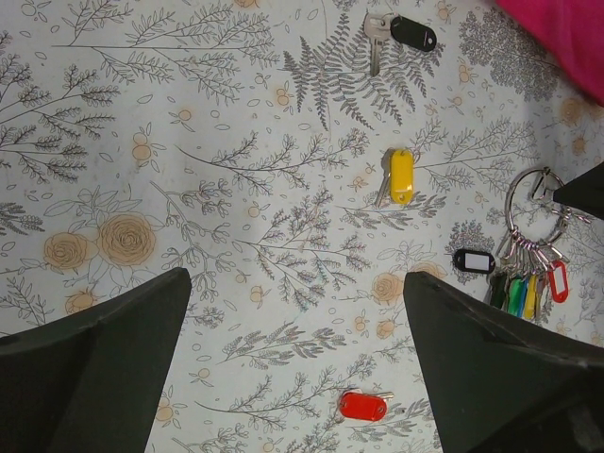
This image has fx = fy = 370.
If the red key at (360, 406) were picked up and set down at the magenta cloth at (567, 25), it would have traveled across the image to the right.
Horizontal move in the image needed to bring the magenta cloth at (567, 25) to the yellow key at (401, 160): left.
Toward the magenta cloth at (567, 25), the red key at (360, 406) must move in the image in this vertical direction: up.
